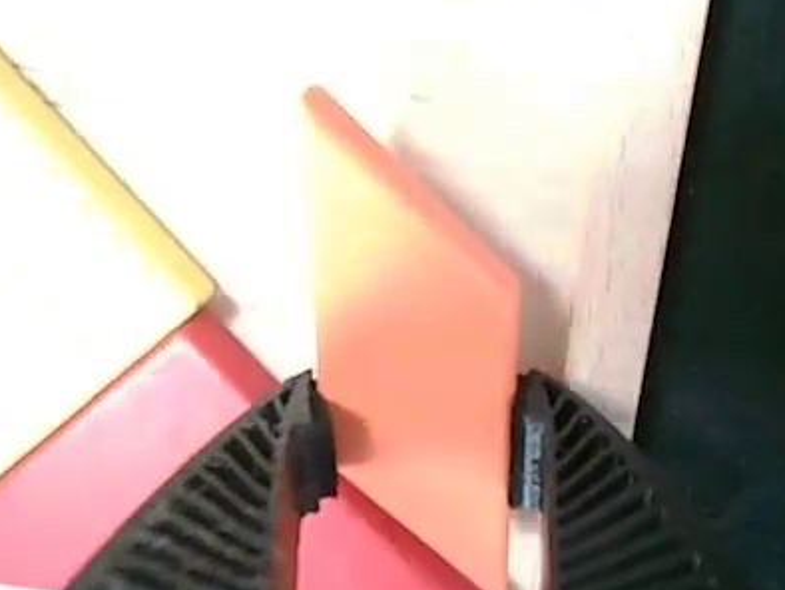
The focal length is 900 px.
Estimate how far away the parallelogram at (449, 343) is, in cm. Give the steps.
Real size ≈ 2.7 cm
Endpoints: (320, 349), (519, 340)
Size in the image = √((519 - 320)² + (349 - 340)²) = 199 px
Depth = focal length · real size / size in the image = 900 · 2.7 / 199 = 12.2 cm
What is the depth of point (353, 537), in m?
0.145
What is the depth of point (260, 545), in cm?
9.6
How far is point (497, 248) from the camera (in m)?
0.131
